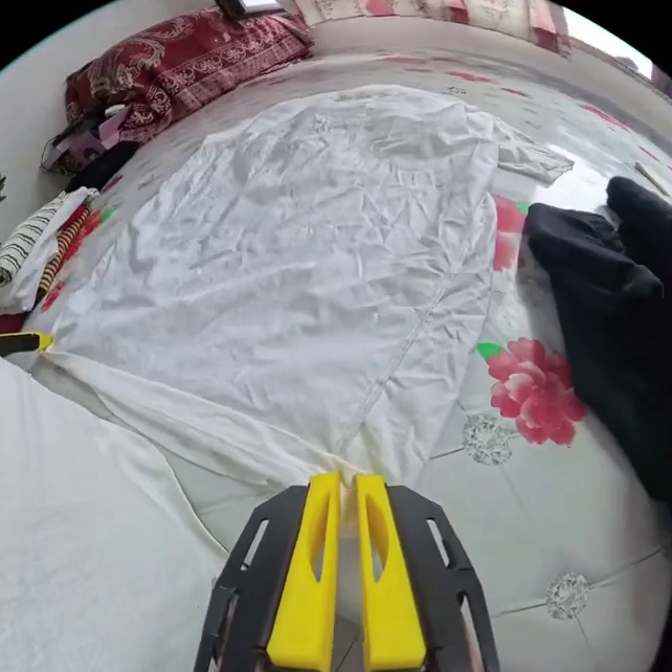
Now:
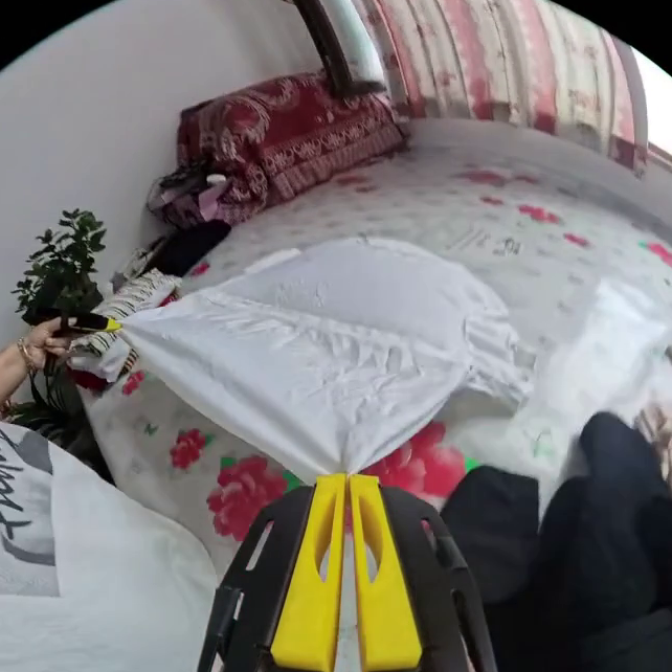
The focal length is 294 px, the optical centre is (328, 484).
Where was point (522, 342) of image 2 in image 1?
[512, 139]
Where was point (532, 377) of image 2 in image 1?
[538, 159]
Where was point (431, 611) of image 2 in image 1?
on the gripper
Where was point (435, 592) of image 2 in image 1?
on the gripper
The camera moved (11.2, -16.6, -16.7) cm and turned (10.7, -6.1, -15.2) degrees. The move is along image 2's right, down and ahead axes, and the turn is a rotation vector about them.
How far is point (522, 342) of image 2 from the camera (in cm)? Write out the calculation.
Same point in image 1: (512, 139)
Lens distortion: too large to triangulate
Estimated depth ≈ 42.1 cm
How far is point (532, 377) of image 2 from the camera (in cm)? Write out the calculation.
Same point in image 1: (538, 159)
Lens distortion: too large to triangulate
Estimated depth ≈ 39.6 cm
